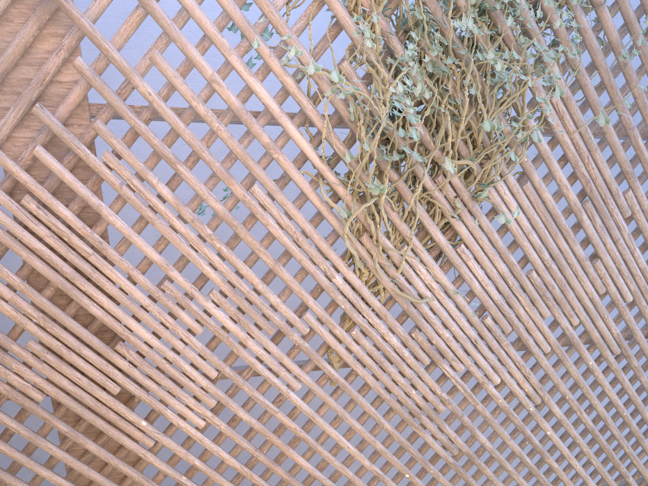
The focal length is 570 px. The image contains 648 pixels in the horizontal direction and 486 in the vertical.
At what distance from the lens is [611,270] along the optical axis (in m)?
2.43

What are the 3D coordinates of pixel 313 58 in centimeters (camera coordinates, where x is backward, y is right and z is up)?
(-204, -3, 50)

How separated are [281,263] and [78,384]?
0.76 metres

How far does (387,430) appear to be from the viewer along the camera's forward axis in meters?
2.12

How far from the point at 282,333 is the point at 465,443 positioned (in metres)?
0.96

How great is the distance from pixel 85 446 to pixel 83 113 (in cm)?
95

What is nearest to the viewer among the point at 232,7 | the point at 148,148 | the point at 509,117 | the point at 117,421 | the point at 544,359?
the point at 117,421

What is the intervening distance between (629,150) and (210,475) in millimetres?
3280

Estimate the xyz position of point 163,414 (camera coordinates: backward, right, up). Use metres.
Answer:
(-1.82, -0.53, -0.53)

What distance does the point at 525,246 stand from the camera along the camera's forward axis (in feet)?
7.47

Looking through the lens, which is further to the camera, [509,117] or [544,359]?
[544,359]

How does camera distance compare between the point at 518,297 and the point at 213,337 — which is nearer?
the point at 213,337

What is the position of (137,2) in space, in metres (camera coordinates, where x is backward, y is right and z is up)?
(-3.25, -0.86, 1.02)

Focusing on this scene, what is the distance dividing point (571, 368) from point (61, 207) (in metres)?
1.97

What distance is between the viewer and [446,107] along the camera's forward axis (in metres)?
2.14

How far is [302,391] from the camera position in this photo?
11.4 feet

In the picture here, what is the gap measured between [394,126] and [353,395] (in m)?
0.86

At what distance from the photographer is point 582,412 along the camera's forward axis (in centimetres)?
244

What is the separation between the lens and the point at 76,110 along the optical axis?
1837 mm

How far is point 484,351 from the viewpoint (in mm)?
2245

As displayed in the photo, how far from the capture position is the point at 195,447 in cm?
333

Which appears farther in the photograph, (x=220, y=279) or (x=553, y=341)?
(x=553, y=341)

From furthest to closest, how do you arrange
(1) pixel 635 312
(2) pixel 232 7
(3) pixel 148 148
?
1. (1) pixel 635 312
2. (3) pixel 148 148
3. (2) pixel 232 7
